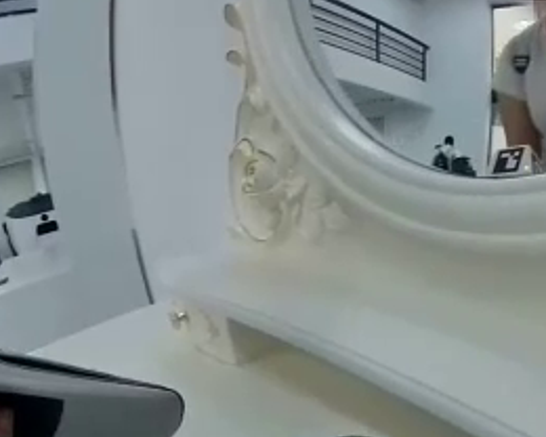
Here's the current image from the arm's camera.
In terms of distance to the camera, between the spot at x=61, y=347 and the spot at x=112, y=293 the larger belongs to the spot at x=112, y=293.
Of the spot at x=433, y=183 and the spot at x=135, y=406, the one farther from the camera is the spot at x=433, y=183.
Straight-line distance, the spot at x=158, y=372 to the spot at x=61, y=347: 0.223 metres.
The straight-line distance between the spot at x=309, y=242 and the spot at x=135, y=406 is 0.266 metres.
